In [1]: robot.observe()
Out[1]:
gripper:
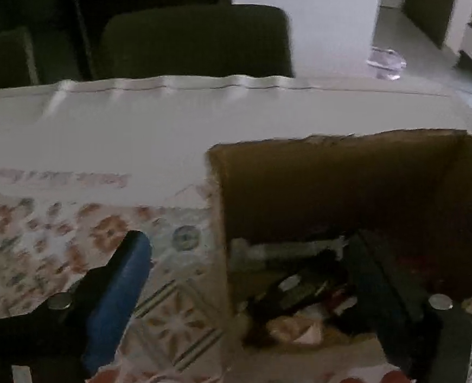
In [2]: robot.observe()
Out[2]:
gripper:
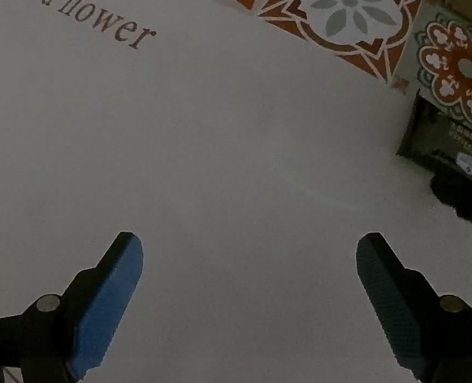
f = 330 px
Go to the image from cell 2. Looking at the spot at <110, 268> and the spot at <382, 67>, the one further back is the spot at <382, 67>.
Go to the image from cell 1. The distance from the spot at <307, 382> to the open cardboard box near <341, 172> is 18.9 cm.
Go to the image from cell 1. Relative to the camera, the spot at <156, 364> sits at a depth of 27.2 cm.
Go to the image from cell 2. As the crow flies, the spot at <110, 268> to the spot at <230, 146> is 8.9 cm.
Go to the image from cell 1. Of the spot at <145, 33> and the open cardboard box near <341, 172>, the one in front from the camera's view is the open cardboard box near <341, 172>.
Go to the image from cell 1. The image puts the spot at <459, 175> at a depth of 26.1 cm.
